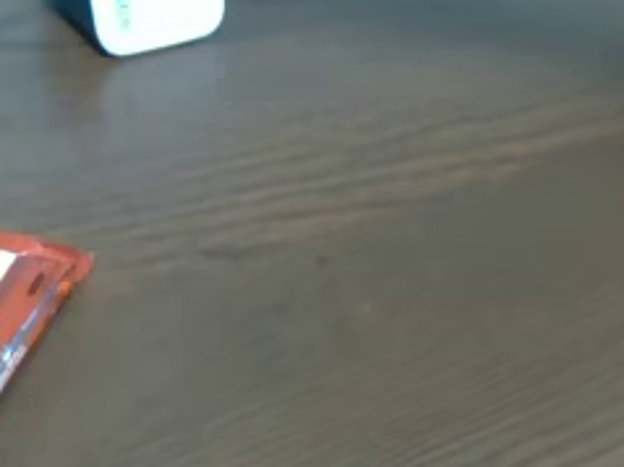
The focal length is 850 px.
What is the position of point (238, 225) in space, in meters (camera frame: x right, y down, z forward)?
(-0.034, -0.004, 0.416)

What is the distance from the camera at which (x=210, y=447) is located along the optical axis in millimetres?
315

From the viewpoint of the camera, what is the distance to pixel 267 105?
0.501 metres

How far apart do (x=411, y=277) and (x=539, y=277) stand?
0.065 metres

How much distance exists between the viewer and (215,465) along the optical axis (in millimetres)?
310

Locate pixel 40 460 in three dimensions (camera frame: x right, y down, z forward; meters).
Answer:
(-0.095, 0.080, 0.306)

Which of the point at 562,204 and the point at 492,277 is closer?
the point at 492,277

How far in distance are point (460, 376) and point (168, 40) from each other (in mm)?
296

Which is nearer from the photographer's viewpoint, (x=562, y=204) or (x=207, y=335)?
(x=207, y=335)

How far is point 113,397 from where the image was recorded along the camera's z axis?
33.0cm

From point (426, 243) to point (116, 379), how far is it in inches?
6.49

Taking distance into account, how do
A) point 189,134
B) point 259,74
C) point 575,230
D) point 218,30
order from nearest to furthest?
point 575,230, point 189,134, point 259,74, point 218,30

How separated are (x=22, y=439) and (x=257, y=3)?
1.251 ft

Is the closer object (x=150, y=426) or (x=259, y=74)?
(x=150, y=426)

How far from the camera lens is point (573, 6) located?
2.174ft

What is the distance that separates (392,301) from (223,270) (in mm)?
78

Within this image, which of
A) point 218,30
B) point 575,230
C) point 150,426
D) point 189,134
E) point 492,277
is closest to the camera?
point 150,426

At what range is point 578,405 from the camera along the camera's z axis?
0.346 m

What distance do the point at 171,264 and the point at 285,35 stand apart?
9.44 inches

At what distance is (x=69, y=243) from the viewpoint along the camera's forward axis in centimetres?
39.4

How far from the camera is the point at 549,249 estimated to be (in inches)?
16.71

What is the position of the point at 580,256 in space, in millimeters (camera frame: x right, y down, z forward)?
(137, 12, 423)

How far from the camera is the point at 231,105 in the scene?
49.9 cm
